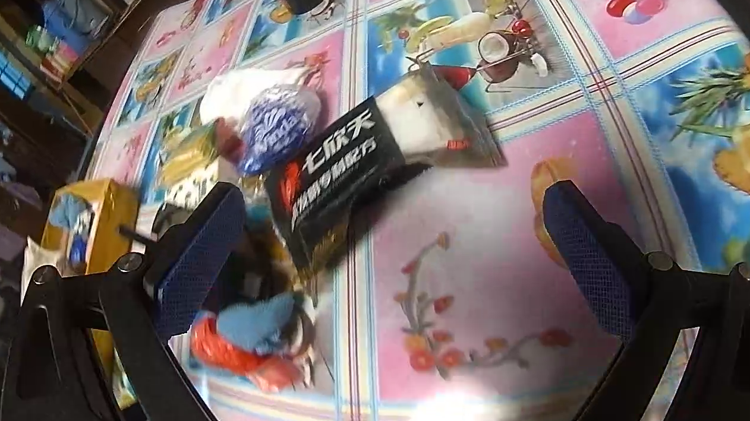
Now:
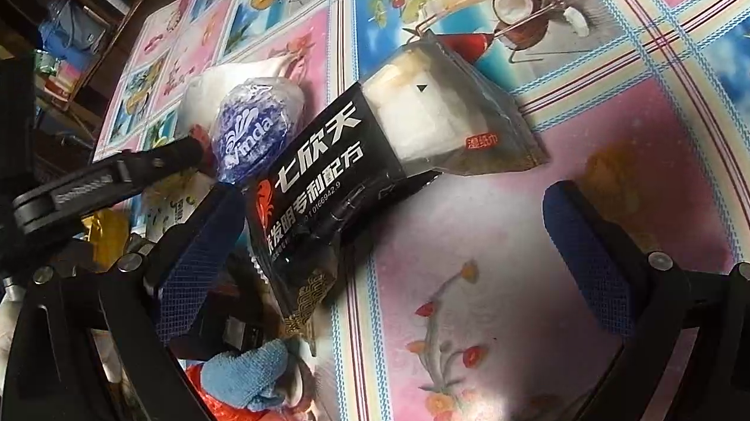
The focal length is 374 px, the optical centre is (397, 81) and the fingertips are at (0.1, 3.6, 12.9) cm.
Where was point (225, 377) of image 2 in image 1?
[239, 320]
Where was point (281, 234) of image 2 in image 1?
[307, 203]
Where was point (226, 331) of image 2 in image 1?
[244, 283]
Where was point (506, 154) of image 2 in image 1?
[475, 156]
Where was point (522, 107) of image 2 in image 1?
[491, 125]
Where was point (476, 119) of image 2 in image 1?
[457, 131]
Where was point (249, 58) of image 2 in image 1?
[269, 65]
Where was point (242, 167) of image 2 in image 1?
[269, 154]
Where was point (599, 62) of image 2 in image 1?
[552, 97]
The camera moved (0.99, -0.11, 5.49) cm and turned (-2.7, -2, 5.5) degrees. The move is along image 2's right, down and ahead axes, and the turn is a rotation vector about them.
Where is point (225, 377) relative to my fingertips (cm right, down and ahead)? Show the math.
Same point in image 1: (239, 320)
Lens distortion: too large to triangulate
Depth ≈ 10.4 cm
Right of the camera ≈ -7.1 cm
Down from the camera ≈ 12.1 cm
Offset = (right, down, depth) − fingertips = (-7.1, 12.1, 10.4) − (0.1, 3.6, 12.9) = (-7.2, 8.5, -2.5) cm
Between the fingers? no
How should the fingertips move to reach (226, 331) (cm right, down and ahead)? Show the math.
Same point in image 1: (244, 283)
Lens distortion: too large to triangulate
Depth ≈ 12.7 cm
Right of the camera ≈ -7.7 cm
Down from the camera ≈ 11.2 cm
Offset = (right, down, depth) − fingertips = (-7.7, 11.2, 12.7) − (0.1, 3.6, 12.9) = (-7.8, 7.6, -0.2) cm
Between the fingers? no
